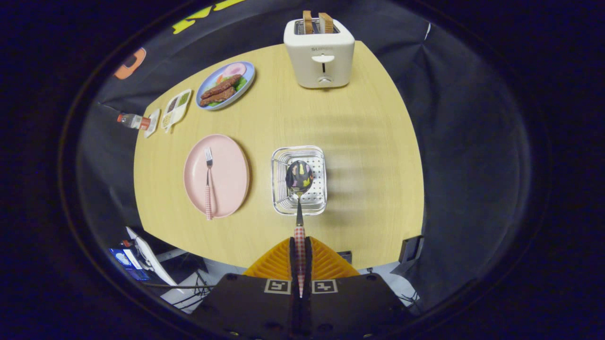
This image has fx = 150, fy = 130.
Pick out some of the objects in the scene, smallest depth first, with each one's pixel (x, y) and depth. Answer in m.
- brown sausage: [223, 85], 0.296 m
- brown sausage: [222, 96], 0.298 m
- pink plate: [229, 174], 0.314 m
- blue plate: [249, 74], 0.320 m

